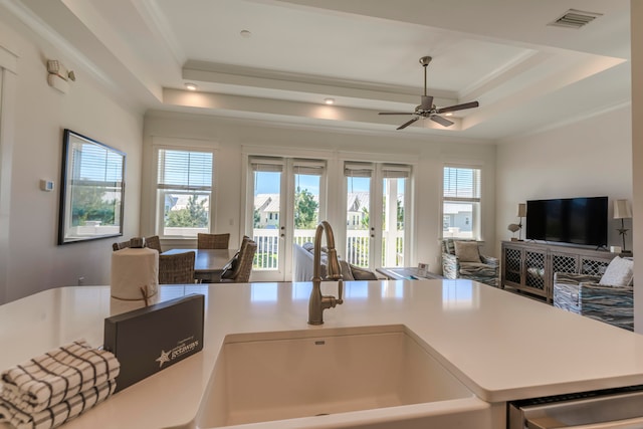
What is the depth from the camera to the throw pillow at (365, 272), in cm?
272.3
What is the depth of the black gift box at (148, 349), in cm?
68.5
